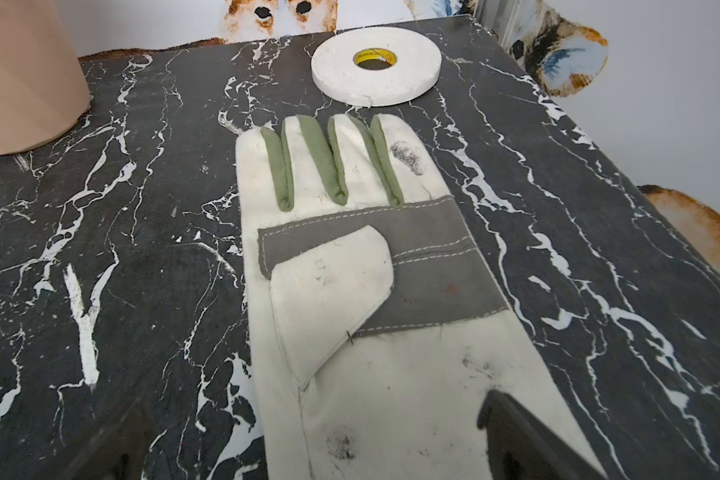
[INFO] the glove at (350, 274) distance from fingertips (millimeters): 101
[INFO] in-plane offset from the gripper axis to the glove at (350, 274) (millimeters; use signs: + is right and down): (17, 26)
